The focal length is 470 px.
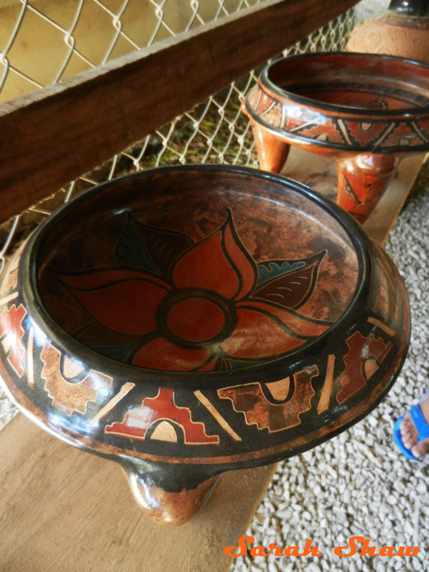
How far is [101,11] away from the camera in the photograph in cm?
115

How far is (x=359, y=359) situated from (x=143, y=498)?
227mm

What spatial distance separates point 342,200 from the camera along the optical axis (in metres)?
0.88

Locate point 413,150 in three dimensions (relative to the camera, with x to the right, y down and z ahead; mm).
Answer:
(311, -211, 728)

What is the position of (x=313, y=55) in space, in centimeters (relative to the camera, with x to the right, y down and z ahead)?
(20, -47, 96)

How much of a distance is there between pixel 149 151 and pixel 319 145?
1.03 meters

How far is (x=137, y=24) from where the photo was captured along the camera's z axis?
127cm

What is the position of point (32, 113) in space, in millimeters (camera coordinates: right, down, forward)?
(-215, -203, 552)

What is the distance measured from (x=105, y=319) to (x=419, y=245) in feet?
3.69

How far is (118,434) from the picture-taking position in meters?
0.34

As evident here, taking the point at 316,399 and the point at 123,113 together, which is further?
the point at 123,113

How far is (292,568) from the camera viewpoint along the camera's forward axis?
749mm

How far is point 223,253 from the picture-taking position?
23.6 inches

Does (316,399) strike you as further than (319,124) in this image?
No

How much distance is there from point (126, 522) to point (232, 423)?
31 centimetres

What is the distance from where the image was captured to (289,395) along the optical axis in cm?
34

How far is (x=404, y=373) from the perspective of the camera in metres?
1.04

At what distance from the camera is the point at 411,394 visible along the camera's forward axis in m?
1.00

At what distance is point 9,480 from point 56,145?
1.40 ft

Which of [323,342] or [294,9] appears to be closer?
[323,342]

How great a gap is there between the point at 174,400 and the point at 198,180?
1.08 ft

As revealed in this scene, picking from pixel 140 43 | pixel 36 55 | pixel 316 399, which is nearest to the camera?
pixel 316 399

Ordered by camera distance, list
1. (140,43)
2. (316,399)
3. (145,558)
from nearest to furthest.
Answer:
1. (316,399)
2. (145,558)
3. (140,43)
